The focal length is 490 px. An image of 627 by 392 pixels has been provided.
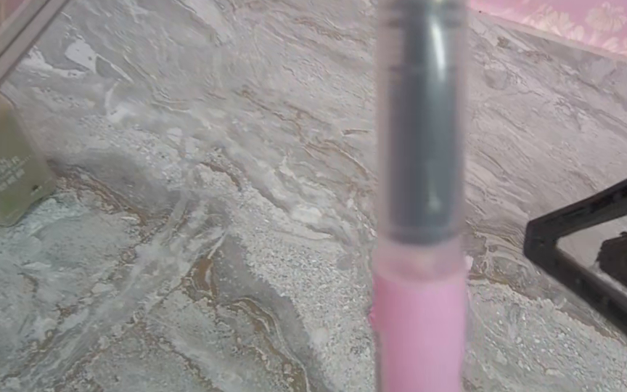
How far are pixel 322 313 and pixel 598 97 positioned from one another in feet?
1.292

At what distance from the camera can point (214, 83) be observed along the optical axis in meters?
0.461

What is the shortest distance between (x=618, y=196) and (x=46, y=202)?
369 mm

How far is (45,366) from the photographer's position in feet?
1.088

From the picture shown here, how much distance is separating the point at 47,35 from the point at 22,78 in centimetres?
4.8

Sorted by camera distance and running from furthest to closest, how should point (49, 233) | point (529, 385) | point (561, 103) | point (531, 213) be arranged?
point (561, 103) → point (531, 213) → point (49, 233) → point (529, 385)

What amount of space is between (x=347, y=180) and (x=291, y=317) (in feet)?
0.393

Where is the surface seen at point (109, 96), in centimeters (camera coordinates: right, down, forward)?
(-15.8, -7.7, 44.5)

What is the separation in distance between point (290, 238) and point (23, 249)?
16.9 cm

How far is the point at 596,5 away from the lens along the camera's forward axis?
1.762 ft

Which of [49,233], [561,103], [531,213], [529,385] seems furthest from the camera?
[561,103]

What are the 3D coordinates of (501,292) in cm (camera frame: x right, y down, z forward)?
(15.2, 7.3, 37.2)

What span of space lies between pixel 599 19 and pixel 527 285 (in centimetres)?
37.3

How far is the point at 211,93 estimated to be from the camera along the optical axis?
1.495ft

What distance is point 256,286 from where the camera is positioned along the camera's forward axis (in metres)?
0.365

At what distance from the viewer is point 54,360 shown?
334 millimetres

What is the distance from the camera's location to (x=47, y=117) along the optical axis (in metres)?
0.427

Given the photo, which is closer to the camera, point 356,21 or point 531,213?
point 531,213

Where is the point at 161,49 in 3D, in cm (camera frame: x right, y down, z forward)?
(-12.9, -12.3, 47.8)

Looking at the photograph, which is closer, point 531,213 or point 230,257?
point 230,257

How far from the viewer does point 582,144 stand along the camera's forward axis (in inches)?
18.25

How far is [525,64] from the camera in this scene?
520 millimetres

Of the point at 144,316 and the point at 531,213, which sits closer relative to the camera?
the point at 144,316
